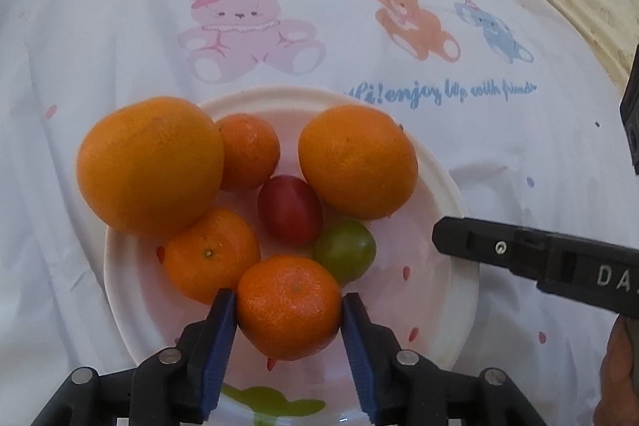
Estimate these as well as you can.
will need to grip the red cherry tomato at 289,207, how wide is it 3.2 cm
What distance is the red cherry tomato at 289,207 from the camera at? 14.8 cm
